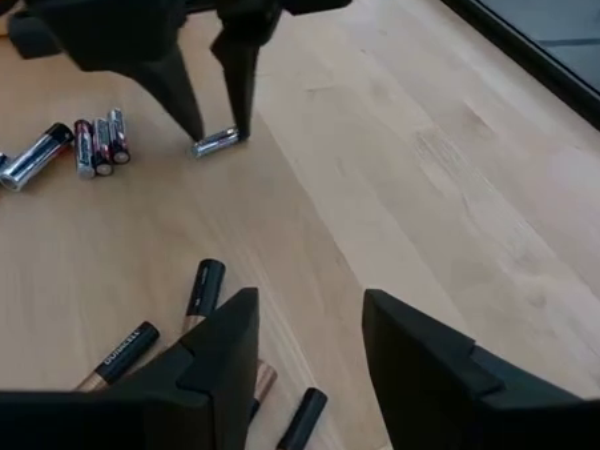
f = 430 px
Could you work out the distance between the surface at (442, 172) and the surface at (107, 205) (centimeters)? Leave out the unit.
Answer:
22.4
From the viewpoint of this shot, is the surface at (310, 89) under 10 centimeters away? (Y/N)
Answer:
N
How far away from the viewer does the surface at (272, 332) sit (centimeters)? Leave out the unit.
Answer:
20.8
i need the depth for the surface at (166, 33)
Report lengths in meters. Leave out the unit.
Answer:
0.165
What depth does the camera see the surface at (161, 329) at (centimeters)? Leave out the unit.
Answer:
19.6
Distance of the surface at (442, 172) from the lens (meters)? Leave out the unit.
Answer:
0.314
